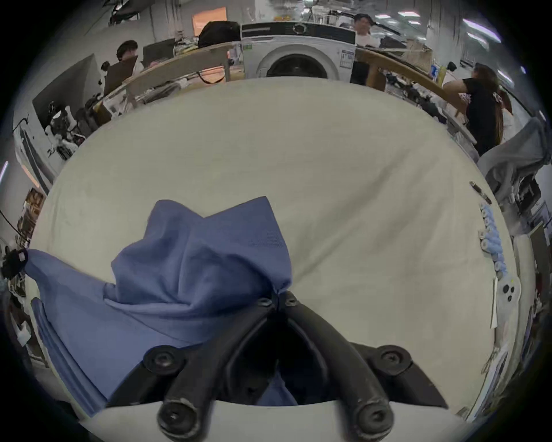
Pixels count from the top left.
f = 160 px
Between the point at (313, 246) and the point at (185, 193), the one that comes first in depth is the point at (313, 246).
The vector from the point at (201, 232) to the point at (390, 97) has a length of 76 centimetres.
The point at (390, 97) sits 41 centimetres from the camera.
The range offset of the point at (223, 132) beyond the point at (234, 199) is 7 centimetres.
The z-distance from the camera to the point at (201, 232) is 12 centimetres.
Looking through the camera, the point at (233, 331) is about 7 centimetres away.
